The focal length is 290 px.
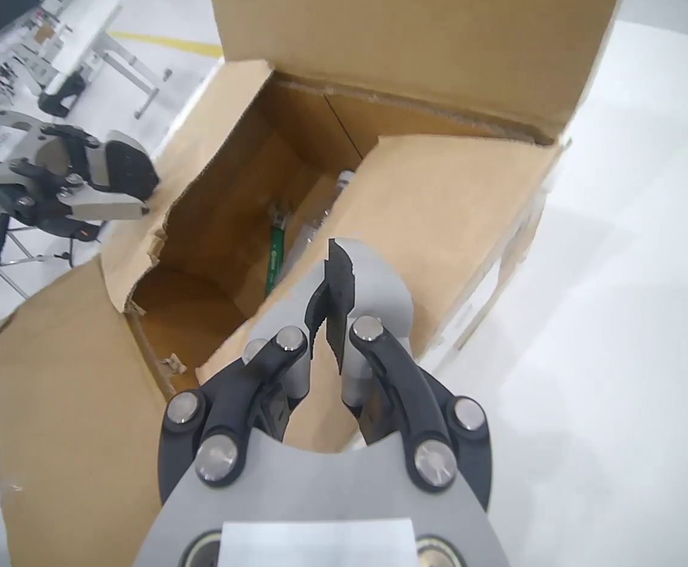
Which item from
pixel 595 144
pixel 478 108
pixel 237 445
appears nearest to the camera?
pixel 237 445

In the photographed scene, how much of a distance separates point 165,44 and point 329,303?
344.6cm

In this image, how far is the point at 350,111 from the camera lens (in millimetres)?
189

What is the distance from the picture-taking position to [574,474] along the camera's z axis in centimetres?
21.1

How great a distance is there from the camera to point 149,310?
0.824ft

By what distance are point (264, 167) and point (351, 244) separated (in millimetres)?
293

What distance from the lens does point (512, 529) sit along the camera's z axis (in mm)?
221

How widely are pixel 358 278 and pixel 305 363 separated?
0.106 ft

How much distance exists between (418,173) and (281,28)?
0.148 metres

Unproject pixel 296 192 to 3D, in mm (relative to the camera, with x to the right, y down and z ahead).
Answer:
(-68, -124, 385)

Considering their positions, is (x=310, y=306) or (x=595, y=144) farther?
(x=595, y=144)

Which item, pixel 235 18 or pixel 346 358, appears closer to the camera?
pixel 346 358

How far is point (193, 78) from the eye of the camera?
184.5 centimetres

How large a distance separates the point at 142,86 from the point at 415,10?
279.1cm

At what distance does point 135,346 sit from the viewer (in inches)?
8.20

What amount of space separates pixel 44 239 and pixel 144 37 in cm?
226.3

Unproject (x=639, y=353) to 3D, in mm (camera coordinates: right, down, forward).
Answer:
(219, 53, 208)

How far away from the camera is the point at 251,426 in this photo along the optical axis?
6.6 centimetres

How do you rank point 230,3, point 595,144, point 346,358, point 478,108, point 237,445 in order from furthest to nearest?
point 595,144 → point 230,3 → point 478,108 → point 346,358 → point 237,445

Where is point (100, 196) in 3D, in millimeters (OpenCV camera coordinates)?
(-181, -64, 196)

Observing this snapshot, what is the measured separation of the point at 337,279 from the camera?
4.31 inches

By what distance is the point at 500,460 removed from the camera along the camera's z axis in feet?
0.771

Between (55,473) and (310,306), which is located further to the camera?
(55,473)
